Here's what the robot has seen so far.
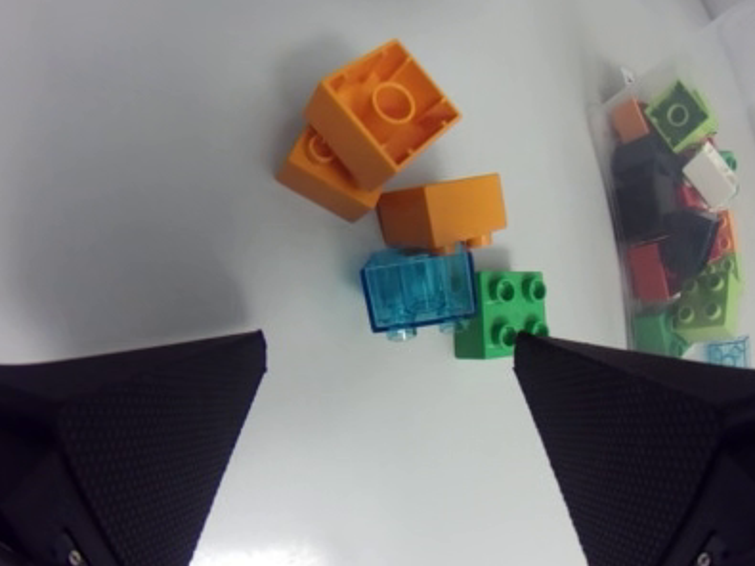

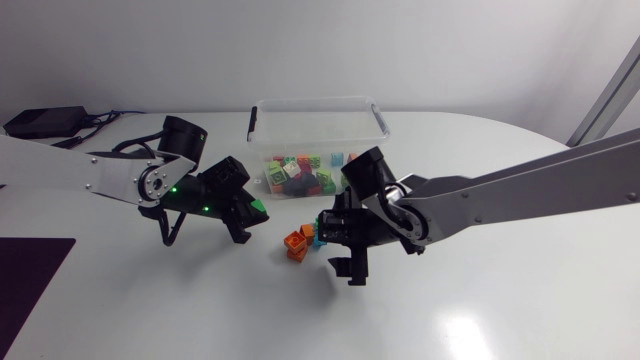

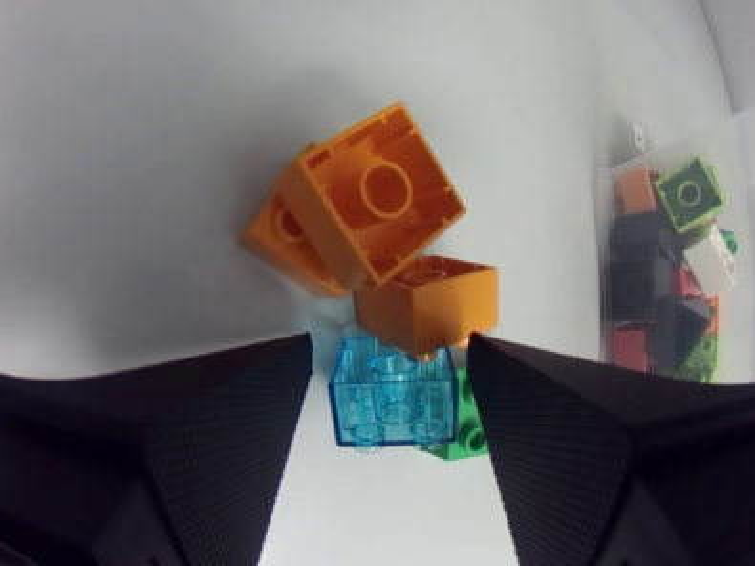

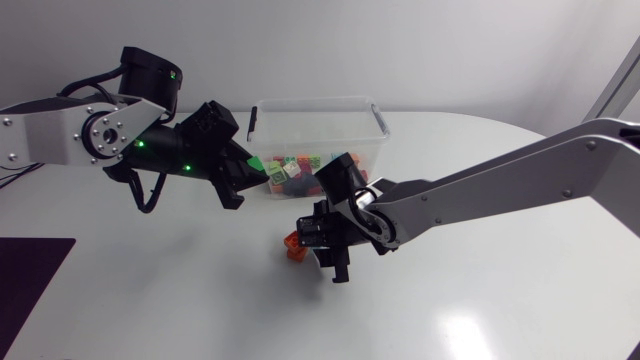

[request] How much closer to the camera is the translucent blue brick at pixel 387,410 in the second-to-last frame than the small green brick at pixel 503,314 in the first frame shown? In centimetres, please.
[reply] 3.8
